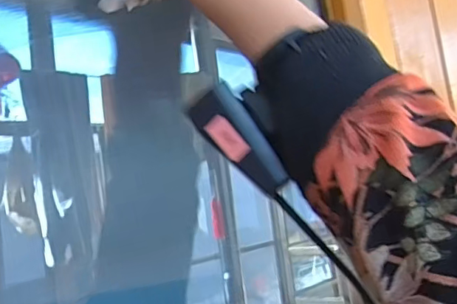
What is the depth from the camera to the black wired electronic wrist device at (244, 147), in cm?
27.9
